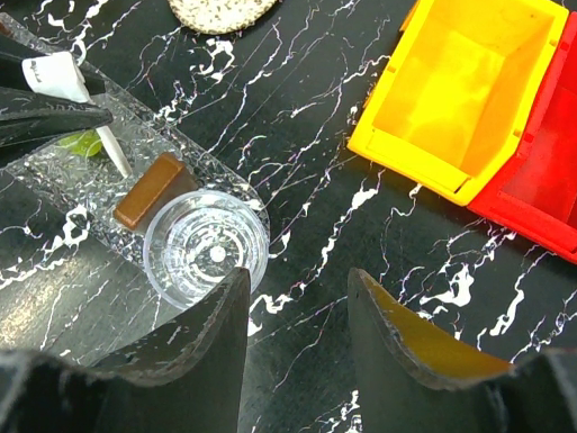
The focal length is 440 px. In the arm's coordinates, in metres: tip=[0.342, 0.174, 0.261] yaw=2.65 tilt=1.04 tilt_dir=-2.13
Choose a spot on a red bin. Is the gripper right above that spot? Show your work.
Red bin: pixel (575, 188)
Where the gripper would land: (273, 291)
Offset right in the image ~ 0.298 m
Offset up in the image ~ 0.100 m
Image right, in the arm's axes = (cos(yaw), sin(yaw)) = (cos(2.65), sin(2.65)) = (-0.882, 0.472)
Image up, in the arm's axes = (-sin(yaw), cos(yaw)) = (-0.472, -0.882)
Move = offset right * image right + offset up * image up = 0.298 * (-0.882, 0.472) + 0.100 * (-0.472, -0.882) = (-0.310, 0.052) m
Target = tip + move = (0.342, 0.174) + (-0.310, 0.052) = (0.032, 0.226) m
Distance to move = sqrt((-0.310)**2 + 0.052**2) = 0.314 m
Lined up (within 0.02 m)? 0.314 >= 0.02, so no
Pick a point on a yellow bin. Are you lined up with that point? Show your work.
Yellow bin: pixel (442, 123)
Where the gripper would land: (273, 291)
Offset right in the image ~ 0.162 m
Offset up in the image ~ 0.161 m
Image right, in the arm's axes = (cos(yaw), sin(yaw)) = (cos(2.65), sin(2.65)) = (-0.882, 0.472)
Image up, in the arm's axes = (-sin(yaw), cos(yaw)) = (-0.472, -0.882)
Move = offset right * image right + offset up * image up = 0.162 * (-0.882, 0.472) + 0.161 * (-0.472, -0.882) = (-0.219, -0.066) m
Target = tip + move = (0.342, 0.174) + (-0.219, -0.066) = (0.123, 0.108) m
Distance to move = sqrt((-0.219)**2 + (-0.066)**2) = 0.229 m
Lined up (within 0.02 m)? 0.229 >= 0.02, so no
